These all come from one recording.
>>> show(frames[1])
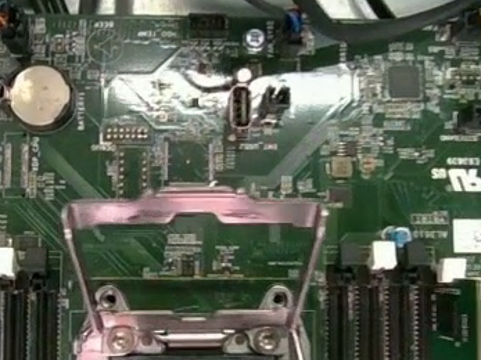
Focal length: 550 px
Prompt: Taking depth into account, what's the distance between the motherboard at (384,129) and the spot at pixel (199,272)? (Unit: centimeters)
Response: 7.9 cm

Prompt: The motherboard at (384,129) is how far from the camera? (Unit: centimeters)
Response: 19.3 cm

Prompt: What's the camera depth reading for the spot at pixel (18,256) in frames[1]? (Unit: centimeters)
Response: 17.0 cm

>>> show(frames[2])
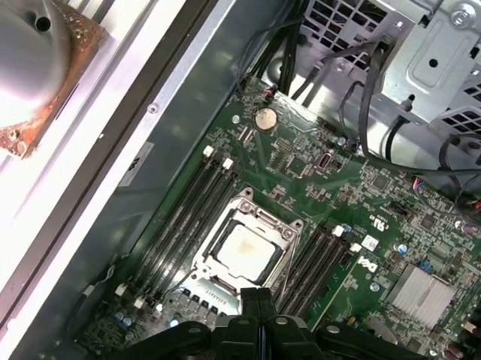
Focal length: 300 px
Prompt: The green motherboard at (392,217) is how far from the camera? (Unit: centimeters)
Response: 27.8 cm

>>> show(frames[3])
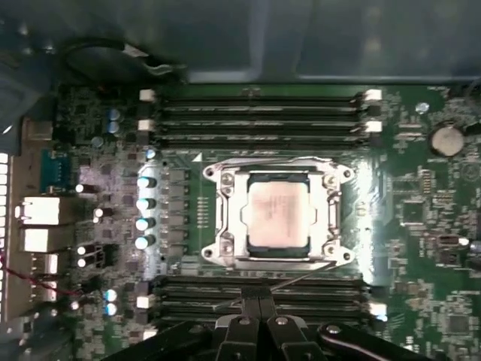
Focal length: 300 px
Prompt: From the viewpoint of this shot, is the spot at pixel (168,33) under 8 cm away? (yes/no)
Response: no

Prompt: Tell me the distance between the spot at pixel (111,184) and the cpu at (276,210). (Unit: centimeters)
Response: 11.8 cm

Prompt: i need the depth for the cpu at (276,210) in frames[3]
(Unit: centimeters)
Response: 19.7 cm

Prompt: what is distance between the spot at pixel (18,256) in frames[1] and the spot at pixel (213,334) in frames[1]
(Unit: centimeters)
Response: 6.7 cm

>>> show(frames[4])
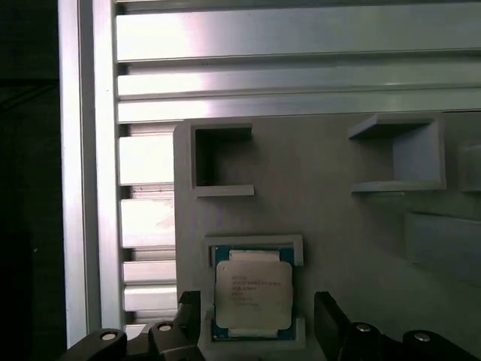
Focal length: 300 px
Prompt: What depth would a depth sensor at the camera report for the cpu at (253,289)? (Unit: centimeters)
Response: 16.6 cm

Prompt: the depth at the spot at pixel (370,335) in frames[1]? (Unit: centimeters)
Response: 17.8 cm

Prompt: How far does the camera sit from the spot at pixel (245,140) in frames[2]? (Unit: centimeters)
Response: 28.0 cm

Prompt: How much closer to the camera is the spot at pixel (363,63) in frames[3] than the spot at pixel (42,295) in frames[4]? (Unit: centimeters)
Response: 84.3 cm

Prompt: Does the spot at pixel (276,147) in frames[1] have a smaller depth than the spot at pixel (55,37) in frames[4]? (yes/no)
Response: yes

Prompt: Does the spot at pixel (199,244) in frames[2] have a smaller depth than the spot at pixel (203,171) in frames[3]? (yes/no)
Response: no

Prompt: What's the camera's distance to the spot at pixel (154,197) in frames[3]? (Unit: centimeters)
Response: 20.8 cm

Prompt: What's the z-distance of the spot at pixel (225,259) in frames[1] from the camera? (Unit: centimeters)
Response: 18.0 cm

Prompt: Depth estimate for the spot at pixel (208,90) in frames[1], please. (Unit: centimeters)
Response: 18.8 cm

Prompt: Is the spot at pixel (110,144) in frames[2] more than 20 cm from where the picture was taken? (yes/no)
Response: no

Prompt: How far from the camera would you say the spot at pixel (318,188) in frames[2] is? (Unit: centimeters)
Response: 27.9 cm

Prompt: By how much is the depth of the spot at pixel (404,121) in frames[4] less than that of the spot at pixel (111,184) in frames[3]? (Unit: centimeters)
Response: 6.5 cm

